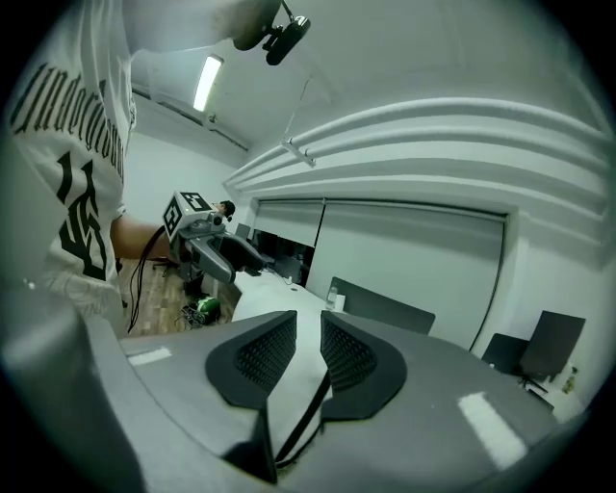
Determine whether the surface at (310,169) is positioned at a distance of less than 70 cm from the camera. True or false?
false
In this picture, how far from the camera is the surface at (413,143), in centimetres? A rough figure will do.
roughly 85 cm
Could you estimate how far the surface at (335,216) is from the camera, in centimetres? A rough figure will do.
roughly 158 cm
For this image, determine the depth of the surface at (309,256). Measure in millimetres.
roughly 1745 mm
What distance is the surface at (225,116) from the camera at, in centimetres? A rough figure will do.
roughly 221 cm
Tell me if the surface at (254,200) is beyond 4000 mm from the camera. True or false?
false
